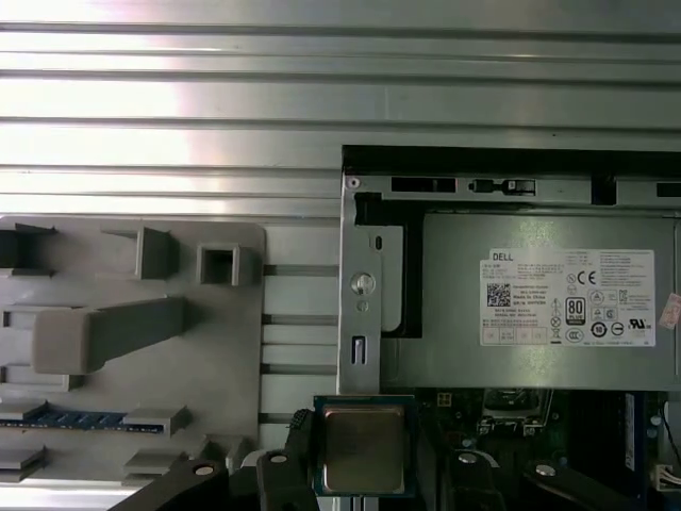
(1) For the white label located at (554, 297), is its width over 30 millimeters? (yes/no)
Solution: Yes
